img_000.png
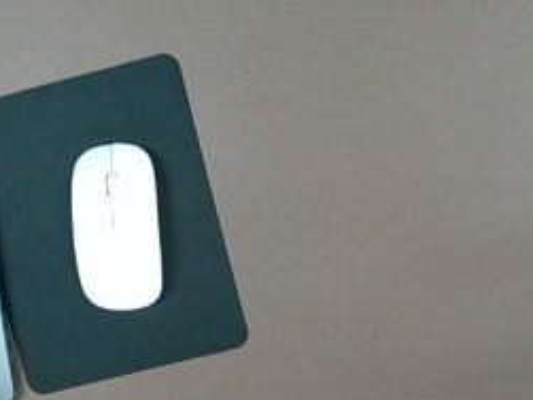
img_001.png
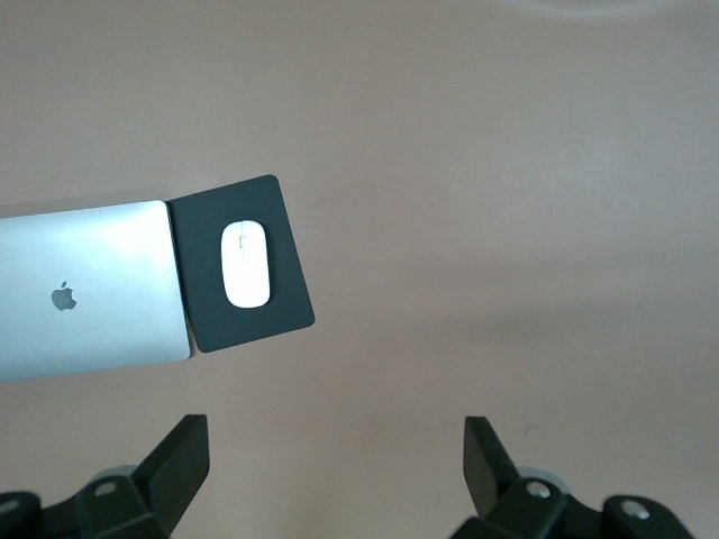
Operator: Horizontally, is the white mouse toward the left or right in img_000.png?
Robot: left
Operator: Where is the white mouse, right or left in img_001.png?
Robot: left
